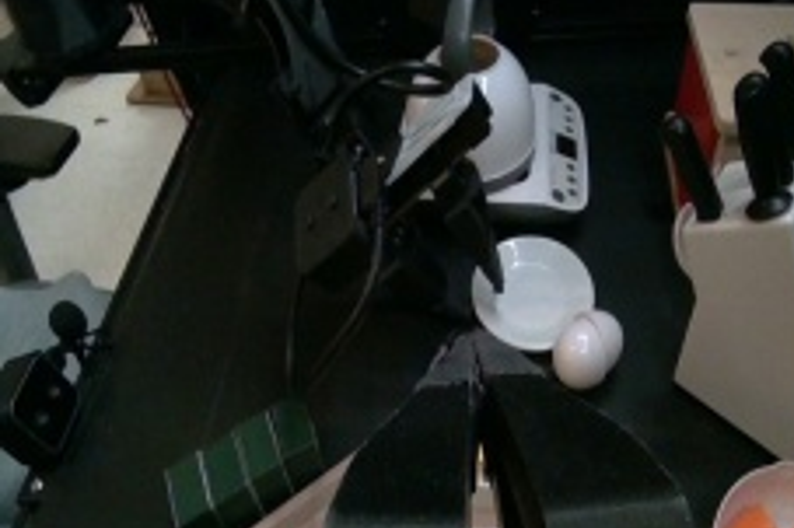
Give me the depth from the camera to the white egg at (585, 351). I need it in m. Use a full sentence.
Looking through the camera, the white egg at (585, 351) is about 0.377 m away.
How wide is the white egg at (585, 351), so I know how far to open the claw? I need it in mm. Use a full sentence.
The real-world width of the white egg at (585, 351) is close to 46 mm.
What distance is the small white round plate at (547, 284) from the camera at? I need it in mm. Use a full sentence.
The small white round plate at (547, 284) is at a depth of 448 mm.
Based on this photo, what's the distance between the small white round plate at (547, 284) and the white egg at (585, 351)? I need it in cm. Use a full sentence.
Going straight from the small white round plate at (547, 284) to the white egg at (585, 351) covers 8.1 cm.
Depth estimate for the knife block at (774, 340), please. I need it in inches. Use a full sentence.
Seen from the camera, the knife block at (774, 340) lies at a depth of 12.7 in.
